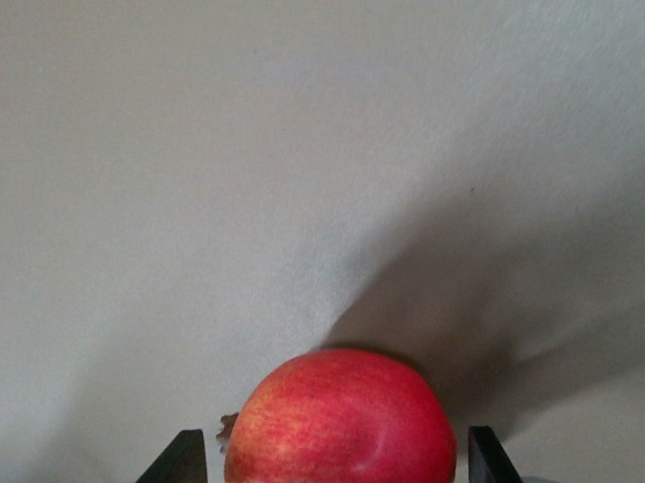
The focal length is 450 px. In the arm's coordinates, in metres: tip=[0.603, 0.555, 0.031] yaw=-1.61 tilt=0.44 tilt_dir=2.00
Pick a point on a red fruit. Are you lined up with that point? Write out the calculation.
Red fruit: pixel (343, 451)
Where the gripper would land: (338, 437)
Offset right in the image: about 0.015 m
Offset up in the image: about 0.019 m (as if seen from straight overhead; perspective puts the point's pixel below the landing spot)
Image right, in the arm's axes = (cos(yaw), sin(yaw)) = (cos(-1.61), sin(-1.61)) = (-0.039, -0.999)
Image up, in the arm's axes = (-sin(yaw), cos(yaw)) = (0.999, -0.039)
Move = offset right * image right + offset up * image up = 0.015 * (-0.039, -0.999) + 0.019 * (0.999, -0.039) = (0.018, -0.016) m
Target = tip + move = (0.603, 0.555) + (0.018, -0.016) = (0.621, 0.539) m
Distance to move = sqrt(0.018^2 + (-0.016)^2) = 0.024 m
Lined up (within 0.02 m)? 0.024 >= 0.02, so no
